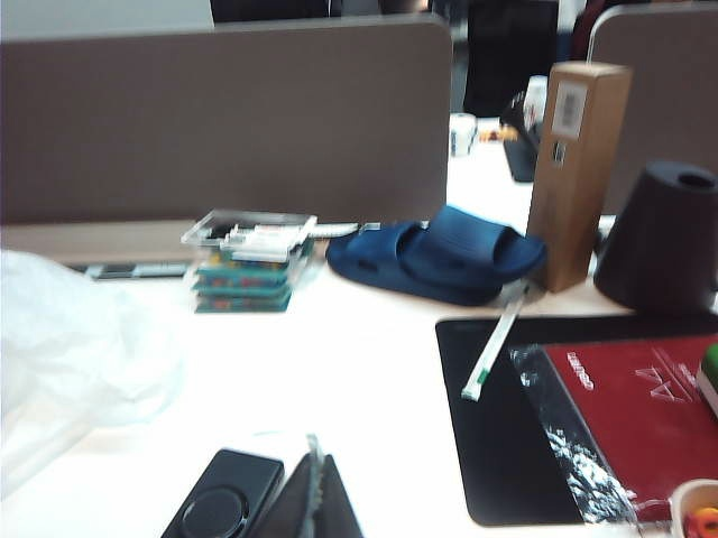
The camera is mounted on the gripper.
- Q: lateral offset of the power bank at 224,500 from the end effector's fingertips. A rough figure will do. Answer in a sentence.
- For the fingers to line up with the power bank at 224,500, the hand should shift 0.11 metres to the left.
- For alignment with the power bank at 224,500, how much vertical motion in the tool frame does the gripper need? A rough figure will do. Answer in a sentence.
- The up/down move of the end effector in its own frame that lines it up with the power bank at 224,500 is 0.31 metres down.
- How far should I advance the hand so its fingertips are level with the power bank at 224,500? A rough figure will do. Answer in a sentence.
- In the pointing direction, the distance still to close between the jaws and the power bank at 224,500 is 0.20 metres.
